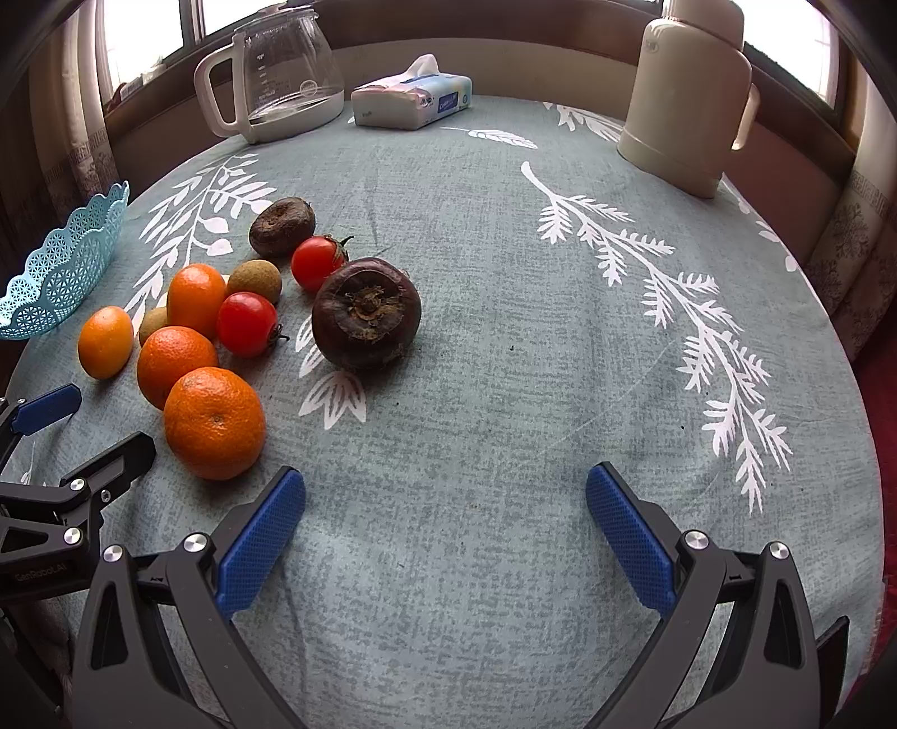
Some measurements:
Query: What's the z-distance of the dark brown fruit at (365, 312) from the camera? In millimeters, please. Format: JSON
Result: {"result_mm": 124}
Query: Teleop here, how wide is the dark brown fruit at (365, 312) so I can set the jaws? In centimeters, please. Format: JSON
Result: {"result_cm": 4.3}
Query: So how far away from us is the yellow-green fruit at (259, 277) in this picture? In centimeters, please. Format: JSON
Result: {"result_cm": 14.3}
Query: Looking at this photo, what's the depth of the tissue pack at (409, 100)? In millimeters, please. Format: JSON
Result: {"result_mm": 276}
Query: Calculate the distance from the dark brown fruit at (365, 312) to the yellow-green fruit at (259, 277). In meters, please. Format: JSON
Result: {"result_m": 0.066}
